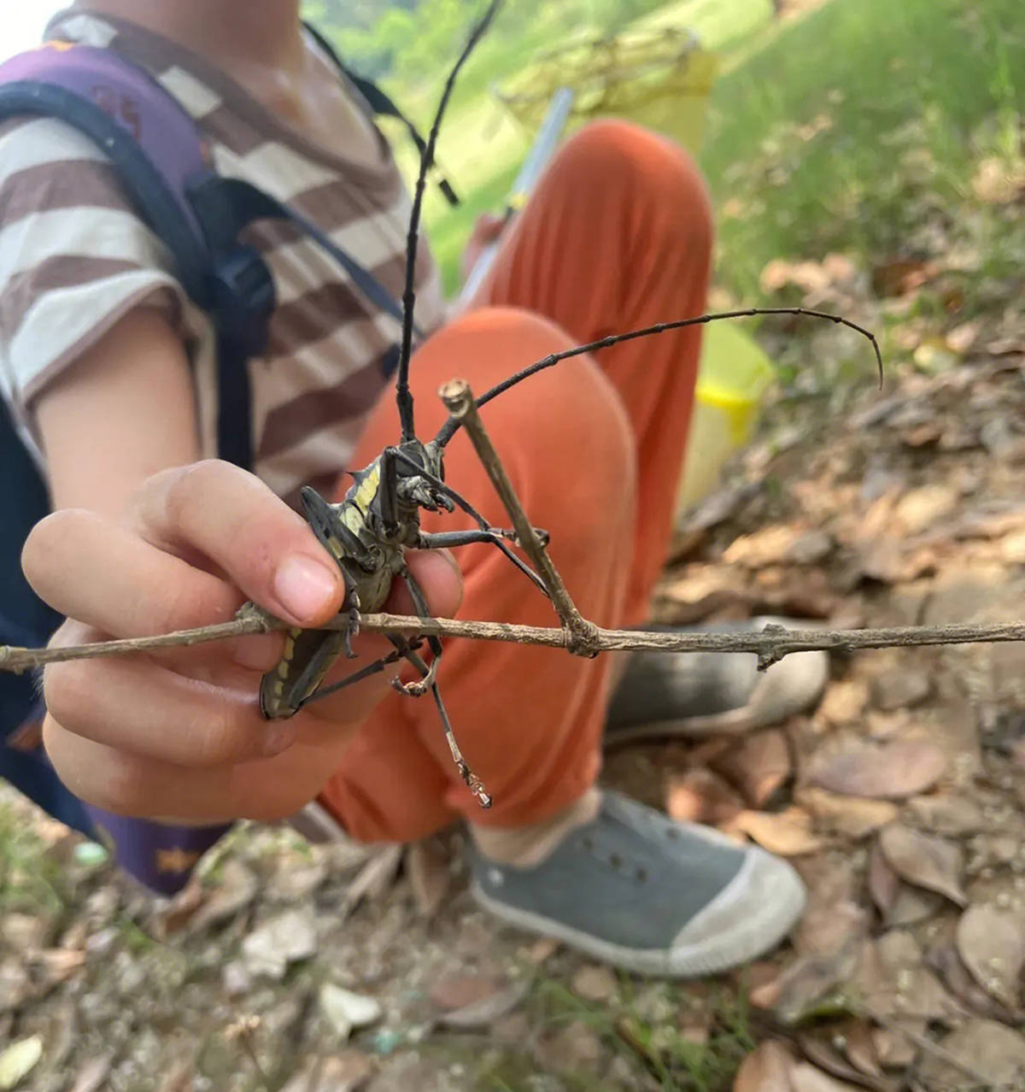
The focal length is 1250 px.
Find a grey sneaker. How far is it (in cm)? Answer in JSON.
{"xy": [647, 894], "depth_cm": 56.7}
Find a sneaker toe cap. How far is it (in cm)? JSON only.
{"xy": [742, 918], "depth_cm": 54.2}
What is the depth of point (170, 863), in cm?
51.5
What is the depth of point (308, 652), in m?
0.361
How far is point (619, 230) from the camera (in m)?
0.630
